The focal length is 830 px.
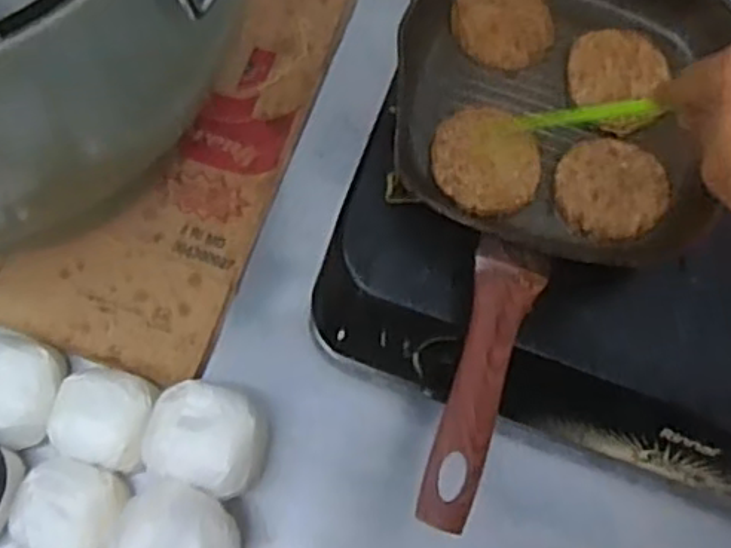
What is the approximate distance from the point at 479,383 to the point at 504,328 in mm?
42

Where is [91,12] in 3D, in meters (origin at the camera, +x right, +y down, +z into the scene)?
(-0.178, -0.170, 0.523)

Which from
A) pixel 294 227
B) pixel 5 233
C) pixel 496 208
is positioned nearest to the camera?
pixel 496 208

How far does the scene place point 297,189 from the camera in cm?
73.4

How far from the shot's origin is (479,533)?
667mm

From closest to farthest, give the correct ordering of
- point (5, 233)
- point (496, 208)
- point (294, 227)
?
point (496, 208)
point (5, 233)
point (294, 227)

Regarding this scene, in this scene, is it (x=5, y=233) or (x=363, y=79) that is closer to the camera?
(x=5, y=233)

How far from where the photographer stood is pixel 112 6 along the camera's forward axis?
0.531m

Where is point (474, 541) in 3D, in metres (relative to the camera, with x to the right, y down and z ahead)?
(0.084, 0.209, 0.666)

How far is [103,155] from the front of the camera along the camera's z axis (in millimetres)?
632

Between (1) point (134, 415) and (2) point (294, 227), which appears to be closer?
(1) point (134, 415)

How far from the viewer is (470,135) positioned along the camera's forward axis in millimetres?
592

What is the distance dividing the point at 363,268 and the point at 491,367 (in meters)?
0.129

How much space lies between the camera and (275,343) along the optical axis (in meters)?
0.697

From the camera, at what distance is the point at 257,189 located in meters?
0.732

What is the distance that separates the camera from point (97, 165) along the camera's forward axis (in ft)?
2.095

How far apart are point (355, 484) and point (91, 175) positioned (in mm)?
327

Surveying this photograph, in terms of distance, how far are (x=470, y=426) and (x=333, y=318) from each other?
172mm

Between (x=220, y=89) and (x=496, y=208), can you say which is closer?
(x=496, y=208)

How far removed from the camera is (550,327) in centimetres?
60.5

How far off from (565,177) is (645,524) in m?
0.308

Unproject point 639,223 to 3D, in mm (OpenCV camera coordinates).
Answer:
(188, -36, 588)

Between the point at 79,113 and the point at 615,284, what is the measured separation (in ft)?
1.328
